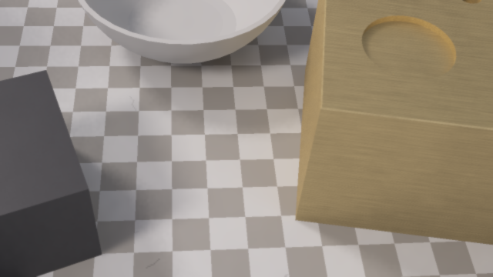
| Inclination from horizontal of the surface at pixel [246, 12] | 40° |
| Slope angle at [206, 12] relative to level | 0° |
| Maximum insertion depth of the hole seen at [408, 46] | 0.003 meters |
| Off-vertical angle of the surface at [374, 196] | 0° |
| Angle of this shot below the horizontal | 50° |
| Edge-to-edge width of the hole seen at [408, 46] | 0.040 meters |
